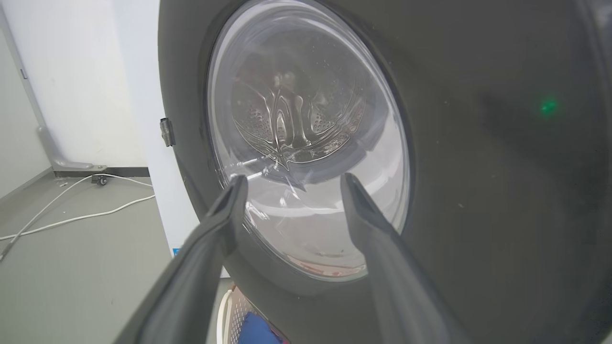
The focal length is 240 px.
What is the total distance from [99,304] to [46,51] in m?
0.891

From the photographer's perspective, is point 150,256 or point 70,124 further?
point 70,124

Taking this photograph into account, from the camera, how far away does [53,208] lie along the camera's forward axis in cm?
85.4

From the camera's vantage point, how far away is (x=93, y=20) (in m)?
0.768

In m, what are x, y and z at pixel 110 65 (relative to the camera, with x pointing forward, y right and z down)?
(0.844, -0.718, -0.374)

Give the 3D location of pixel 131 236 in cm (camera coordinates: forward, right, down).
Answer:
(76.8, -57.5, 23.7)

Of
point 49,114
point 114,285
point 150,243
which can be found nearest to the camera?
point 114,285

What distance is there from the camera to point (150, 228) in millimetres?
808

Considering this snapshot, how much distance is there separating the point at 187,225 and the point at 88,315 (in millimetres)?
342

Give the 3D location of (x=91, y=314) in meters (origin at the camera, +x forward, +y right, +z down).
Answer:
(0.539, -0.515, 0.360)

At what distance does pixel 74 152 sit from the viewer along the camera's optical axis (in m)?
0.972

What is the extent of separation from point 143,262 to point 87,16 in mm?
847

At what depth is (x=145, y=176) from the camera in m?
1.073

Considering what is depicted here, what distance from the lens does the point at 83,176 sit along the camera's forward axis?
39.75 inches

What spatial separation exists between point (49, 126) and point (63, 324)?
81.5 cm

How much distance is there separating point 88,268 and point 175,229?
0.384 meters

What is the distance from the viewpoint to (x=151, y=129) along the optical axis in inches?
16.25

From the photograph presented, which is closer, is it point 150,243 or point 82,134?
point 150,243

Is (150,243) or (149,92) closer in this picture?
(149,92)

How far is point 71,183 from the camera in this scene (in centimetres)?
98.9

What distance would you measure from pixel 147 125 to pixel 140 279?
477 mm

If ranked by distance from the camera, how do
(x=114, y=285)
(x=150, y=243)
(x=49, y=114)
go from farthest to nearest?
1. (x=49, y=114)
2. (x=150, y=243)
3. (x=114, y=285)

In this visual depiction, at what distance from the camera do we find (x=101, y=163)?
101.8cm
